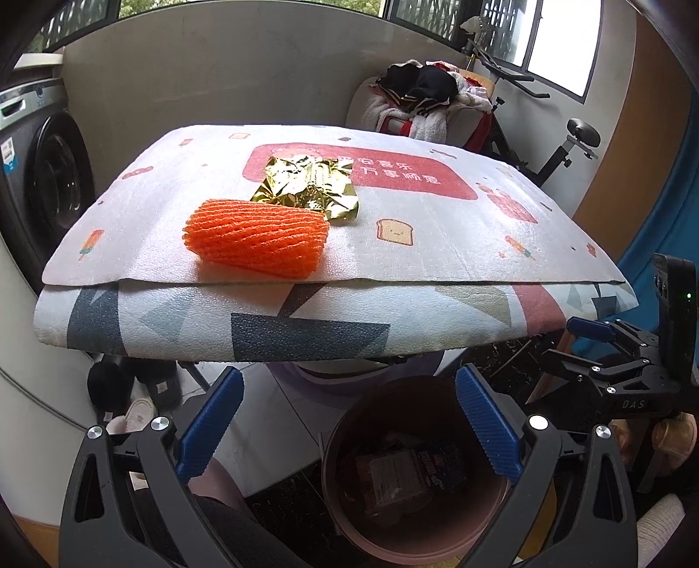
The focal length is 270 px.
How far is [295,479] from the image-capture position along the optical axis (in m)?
0.484

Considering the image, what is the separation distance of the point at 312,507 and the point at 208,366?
0.447m

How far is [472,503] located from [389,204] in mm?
437

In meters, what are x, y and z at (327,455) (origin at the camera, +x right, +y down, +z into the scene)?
(-0.022, 0.182, 0.256)

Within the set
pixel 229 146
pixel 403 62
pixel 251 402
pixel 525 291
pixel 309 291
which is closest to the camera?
pixel 309 291

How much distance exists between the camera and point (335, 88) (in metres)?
1.070

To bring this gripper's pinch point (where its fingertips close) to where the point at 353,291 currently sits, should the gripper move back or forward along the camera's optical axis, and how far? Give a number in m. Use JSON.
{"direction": "forward", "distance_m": 0.088}

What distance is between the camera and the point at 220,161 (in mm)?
356

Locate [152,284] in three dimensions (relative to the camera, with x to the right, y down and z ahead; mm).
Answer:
(-169, -5, 188)

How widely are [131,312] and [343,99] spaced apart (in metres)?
1.412

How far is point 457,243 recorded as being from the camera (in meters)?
0.289

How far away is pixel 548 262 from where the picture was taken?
11.99 inches

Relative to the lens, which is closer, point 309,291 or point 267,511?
point 309,291

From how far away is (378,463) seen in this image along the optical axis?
1.193ft

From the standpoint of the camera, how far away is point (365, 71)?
41.40 inches

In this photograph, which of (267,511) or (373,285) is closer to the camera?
(373,285)

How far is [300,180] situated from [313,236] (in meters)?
0.138

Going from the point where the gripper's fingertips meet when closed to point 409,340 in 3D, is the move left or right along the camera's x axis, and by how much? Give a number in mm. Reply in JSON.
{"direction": "right", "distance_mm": 48}

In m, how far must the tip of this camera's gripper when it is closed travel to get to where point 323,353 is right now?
0.061

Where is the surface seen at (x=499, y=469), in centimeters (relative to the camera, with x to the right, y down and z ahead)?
(4.9, 5.8, 6.3)

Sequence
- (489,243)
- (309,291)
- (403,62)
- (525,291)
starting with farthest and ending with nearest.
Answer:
1. (403,62)
2. (489,243)
3. (525,291)
4. (309,291)

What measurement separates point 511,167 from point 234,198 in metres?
0.787

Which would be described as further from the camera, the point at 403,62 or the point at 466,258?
the point at 403,62

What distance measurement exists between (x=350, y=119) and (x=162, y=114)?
920 millimetres

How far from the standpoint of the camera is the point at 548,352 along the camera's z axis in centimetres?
15.5

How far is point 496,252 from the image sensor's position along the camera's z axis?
292 mm

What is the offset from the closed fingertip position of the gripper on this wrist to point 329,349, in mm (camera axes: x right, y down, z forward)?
(-13, 8, 59)
